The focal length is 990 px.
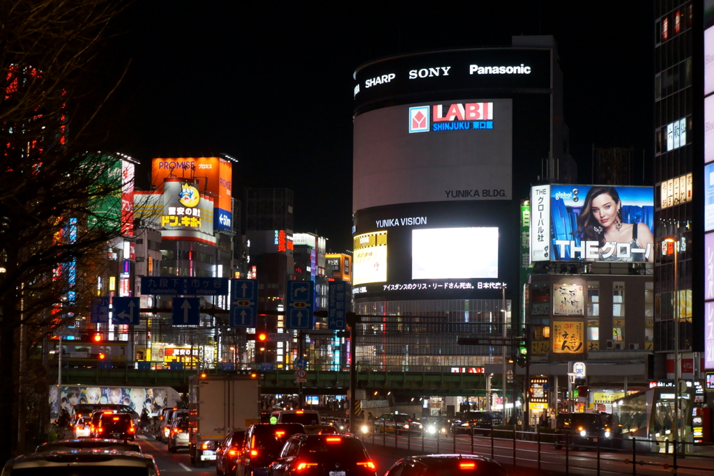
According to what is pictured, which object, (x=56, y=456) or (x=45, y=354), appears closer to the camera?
(x=56, y=456)

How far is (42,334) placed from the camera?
42750 mm

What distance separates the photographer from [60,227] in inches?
894

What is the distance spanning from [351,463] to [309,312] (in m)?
25.2

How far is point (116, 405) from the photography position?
62.5 metres

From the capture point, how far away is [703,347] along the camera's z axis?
64812 millimetres

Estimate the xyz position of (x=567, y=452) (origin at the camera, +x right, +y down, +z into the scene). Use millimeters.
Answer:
(5734, 5858, 26938)

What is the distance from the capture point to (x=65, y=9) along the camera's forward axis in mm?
17094

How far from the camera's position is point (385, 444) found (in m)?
44.4

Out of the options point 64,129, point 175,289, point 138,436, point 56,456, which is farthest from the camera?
point 138,436

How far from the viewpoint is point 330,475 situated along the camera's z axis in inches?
808

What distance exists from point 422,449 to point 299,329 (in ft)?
56.8

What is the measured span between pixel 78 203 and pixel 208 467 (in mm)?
20430

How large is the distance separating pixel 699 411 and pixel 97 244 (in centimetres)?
4569

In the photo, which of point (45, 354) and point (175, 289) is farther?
point (45, 354)

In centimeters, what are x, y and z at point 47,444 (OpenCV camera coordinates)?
(-398, 265, 1267)

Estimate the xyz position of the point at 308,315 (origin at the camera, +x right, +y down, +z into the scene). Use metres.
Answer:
(-2.24, 3.58, 45.69)

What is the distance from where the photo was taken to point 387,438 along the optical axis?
47531 millimetres

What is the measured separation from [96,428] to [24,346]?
6.07 m

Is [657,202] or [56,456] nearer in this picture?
[56,456]

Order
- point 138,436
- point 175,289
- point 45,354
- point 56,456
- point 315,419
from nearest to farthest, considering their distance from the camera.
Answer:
point 56,456 → point 315,419 → point 175,289 → point 45,354 → point 138,436

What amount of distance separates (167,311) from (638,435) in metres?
26.2

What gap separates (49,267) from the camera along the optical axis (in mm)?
22406
